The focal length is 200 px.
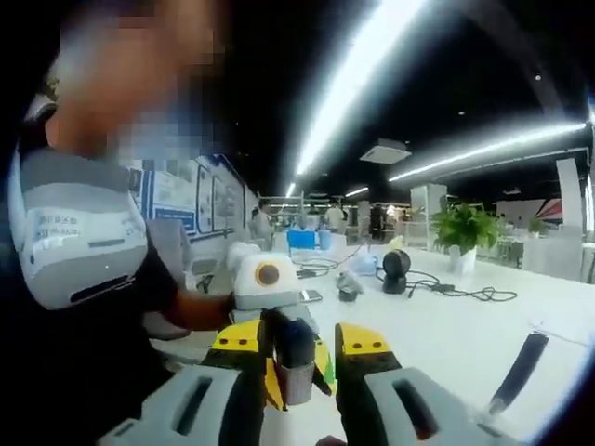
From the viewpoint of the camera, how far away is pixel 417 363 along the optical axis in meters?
0.225

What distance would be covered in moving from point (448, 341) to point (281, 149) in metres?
4.356

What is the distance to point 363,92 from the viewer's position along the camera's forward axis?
6.858 feet

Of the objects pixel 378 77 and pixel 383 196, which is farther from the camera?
pixel 383 196

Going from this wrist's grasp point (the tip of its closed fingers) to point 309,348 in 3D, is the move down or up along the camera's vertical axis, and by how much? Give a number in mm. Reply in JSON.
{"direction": "down", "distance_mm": 28}

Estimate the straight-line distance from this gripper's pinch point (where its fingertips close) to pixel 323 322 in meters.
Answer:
0.322

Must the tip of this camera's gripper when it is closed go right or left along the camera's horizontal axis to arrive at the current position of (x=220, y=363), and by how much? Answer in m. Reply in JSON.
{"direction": "left", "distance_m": 0.047}

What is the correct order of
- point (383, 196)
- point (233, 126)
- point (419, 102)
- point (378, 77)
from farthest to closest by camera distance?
1. point (383, 196)
2. point (233, 126)
3. point (419, 102)
4. point (378, 77)

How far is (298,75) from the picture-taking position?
182.6 centimetres

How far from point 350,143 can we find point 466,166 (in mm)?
2898

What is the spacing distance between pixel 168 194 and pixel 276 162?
3508 millimetres

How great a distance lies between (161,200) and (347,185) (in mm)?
4820

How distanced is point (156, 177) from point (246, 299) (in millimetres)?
1875

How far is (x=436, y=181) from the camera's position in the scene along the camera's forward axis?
427.2cm

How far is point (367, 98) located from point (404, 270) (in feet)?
8.595

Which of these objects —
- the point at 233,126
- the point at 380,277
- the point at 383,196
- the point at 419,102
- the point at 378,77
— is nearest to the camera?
the point at 380,277

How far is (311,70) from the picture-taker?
1718 millimetres

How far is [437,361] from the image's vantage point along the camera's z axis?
213 millimetres

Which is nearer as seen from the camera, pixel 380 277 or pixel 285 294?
pixel 285 294

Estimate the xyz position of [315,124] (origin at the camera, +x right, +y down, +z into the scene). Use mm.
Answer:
(147, -1728, 2961)

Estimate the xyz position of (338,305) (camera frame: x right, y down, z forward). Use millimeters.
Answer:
(88, 212, 504)

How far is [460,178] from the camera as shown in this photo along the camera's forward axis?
3840mm

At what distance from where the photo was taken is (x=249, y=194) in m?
5.643

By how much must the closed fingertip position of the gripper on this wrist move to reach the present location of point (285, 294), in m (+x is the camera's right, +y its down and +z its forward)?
(-0.036, 0.022, 0.091)

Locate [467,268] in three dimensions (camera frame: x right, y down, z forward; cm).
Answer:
(72.6, 18.1, 65.5)

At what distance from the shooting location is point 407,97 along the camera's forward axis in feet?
6.468

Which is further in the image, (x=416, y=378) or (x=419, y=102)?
(x=419, y=102)
